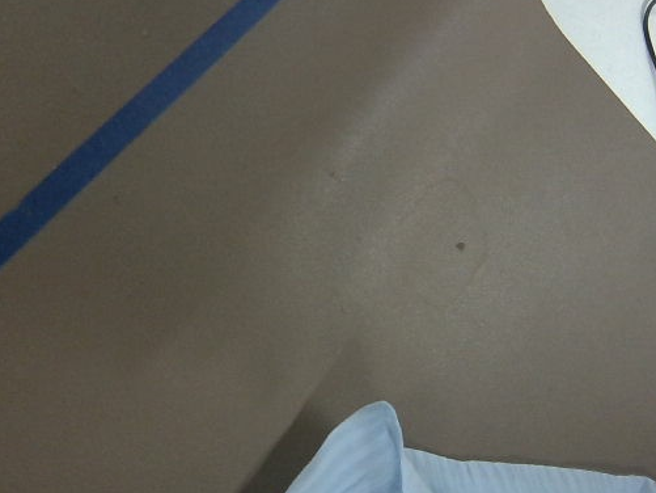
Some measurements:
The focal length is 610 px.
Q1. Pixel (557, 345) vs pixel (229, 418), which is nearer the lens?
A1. Pixel (229, 418).

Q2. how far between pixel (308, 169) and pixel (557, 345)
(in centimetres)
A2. 12.9 centimetres.

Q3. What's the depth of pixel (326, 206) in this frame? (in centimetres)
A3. 22.3 centimetres.

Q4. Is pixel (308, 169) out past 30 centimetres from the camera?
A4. No.

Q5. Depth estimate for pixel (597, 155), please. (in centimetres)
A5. 27.6 centimetres.

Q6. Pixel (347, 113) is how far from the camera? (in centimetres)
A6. 23.1 centimetres.

